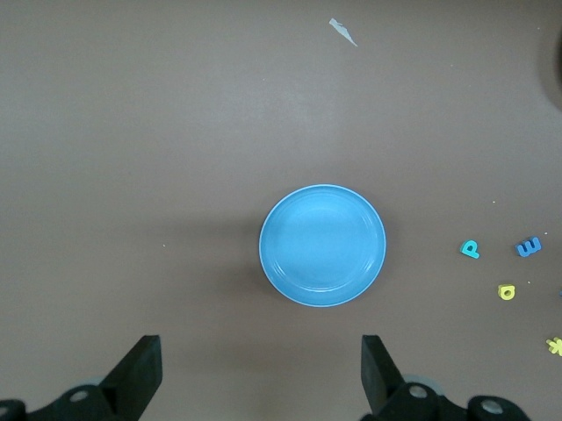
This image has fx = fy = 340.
The lateral move that lines the hand up with the blue plate at (322, 240) is 7.2 centimetres to the right.
Ignoring sideways offset, the blue plate at (322, 240) is ahead of the fingertips along the tool axis by 37.9 centimetres.
